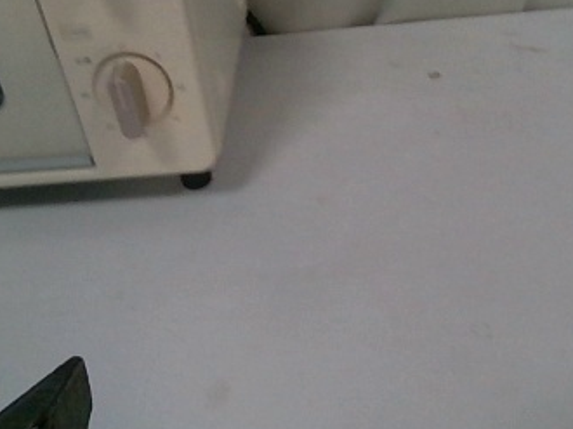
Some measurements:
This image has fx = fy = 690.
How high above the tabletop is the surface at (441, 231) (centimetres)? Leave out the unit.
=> 0.0
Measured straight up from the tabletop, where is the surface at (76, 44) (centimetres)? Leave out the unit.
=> 10.2
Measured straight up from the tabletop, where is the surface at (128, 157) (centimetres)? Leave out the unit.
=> 4.0
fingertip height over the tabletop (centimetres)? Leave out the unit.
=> 14.8
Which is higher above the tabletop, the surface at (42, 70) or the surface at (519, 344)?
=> surface at (42, 70)
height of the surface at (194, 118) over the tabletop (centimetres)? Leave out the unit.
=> 5.9
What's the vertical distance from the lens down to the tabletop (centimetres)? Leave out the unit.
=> 23.0
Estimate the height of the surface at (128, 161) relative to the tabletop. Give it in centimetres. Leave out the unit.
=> 3.7
